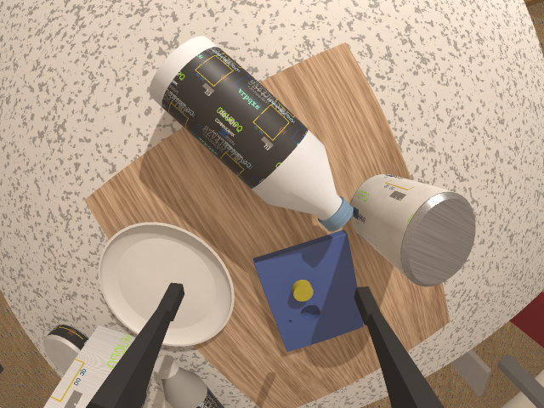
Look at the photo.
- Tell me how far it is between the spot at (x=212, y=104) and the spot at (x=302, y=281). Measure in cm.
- 18.6 centimeters.
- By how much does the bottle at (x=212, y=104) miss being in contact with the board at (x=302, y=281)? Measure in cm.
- 2.3 centimeters.
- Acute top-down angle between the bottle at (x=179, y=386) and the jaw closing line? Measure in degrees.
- 70 deg.
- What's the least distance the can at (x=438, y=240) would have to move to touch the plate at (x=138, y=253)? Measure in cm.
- 13.3 centimeters.
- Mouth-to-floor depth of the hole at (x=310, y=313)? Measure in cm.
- 1.2 centimeters.
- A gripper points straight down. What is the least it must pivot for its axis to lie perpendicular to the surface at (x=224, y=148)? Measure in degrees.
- 42 deg.
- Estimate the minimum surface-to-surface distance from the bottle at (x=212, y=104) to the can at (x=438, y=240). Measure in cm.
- 1.2 centimeters.
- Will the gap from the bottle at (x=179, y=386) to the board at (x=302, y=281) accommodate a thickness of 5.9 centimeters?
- Yes.
